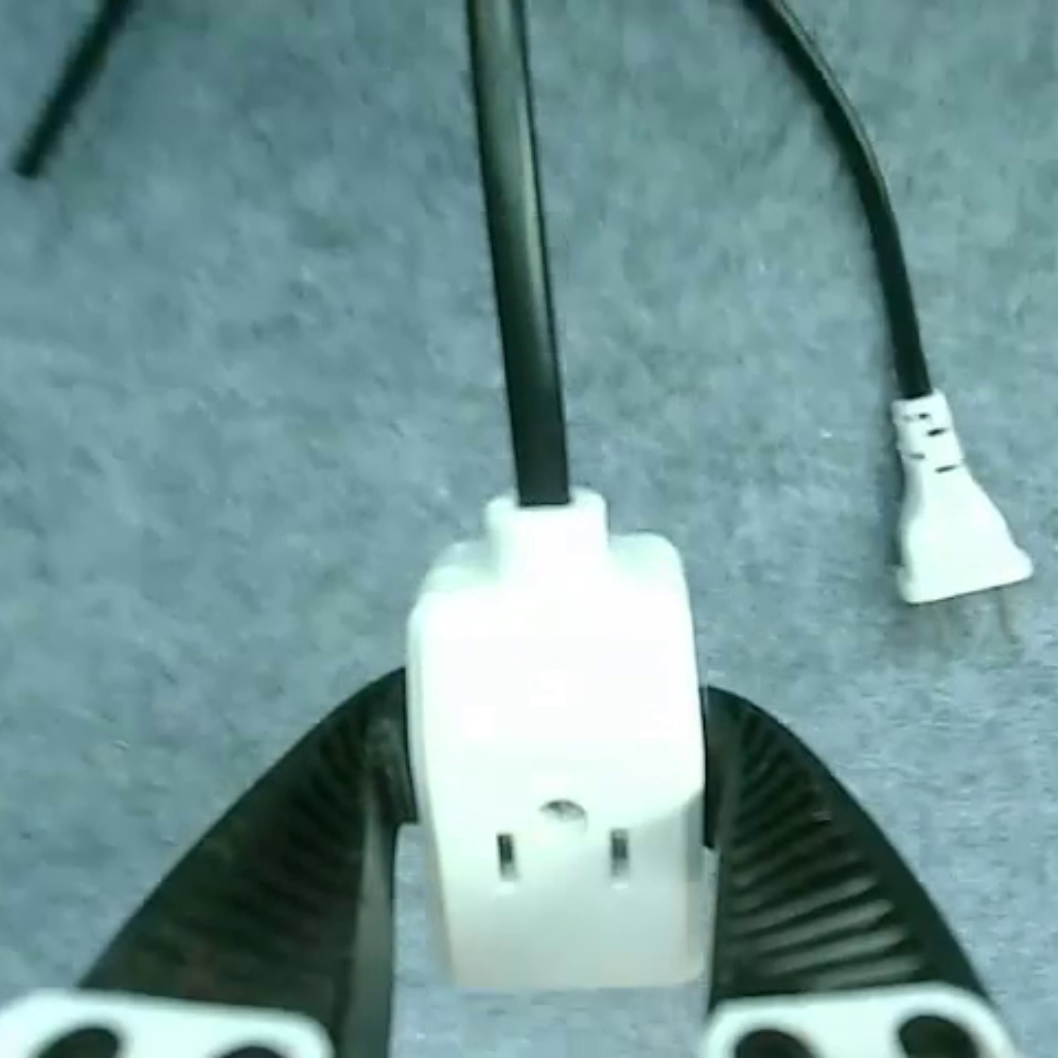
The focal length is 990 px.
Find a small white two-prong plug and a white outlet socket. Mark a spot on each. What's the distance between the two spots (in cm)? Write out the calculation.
Small white two-prong plug: at (953, 516), depth ≈ 19.4 cm
White outlet socket: at (556, 748), depth ≈ 11.0 cm
Gap in the image plane ≈ 7.9 cm
Depth gap = 19.4 − 11.0 = 8.4 cm
Total distance = √(gap in the image plane² + depth gap²) = √(7.9² + 8.4²) = 11.5 cm
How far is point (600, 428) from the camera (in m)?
0.190
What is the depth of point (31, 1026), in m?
0.075
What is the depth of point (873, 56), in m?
0.164
